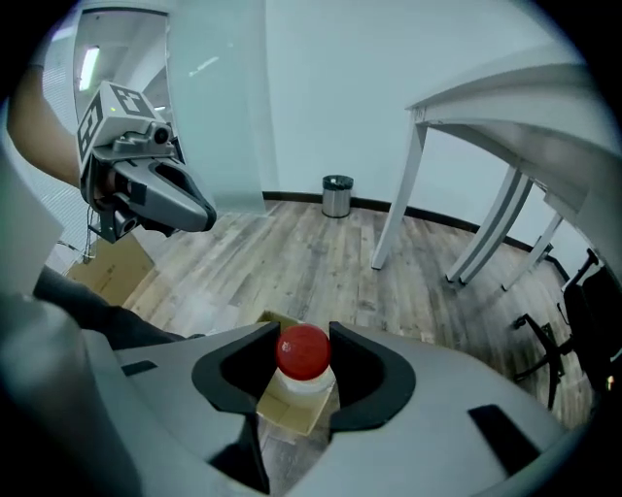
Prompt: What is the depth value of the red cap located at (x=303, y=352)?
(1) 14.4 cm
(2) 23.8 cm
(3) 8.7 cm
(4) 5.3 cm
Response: (3)

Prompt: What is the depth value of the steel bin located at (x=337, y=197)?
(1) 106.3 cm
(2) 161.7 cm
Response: (1)

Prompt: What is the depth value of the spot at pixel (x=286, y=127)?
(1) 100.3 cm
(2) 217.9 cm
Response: (1)

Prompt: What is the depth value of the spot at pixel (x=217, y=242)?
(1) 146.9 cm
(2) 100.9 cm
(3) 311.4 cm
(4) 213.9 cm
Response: (2)

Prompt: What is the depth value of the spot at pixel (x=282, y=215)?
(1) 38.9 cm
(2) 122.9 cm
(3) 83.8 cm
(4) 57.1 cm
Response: (2)

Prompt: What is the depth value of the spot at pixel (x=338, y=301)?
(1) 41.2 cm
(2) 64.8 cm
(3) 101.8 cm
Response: (2)

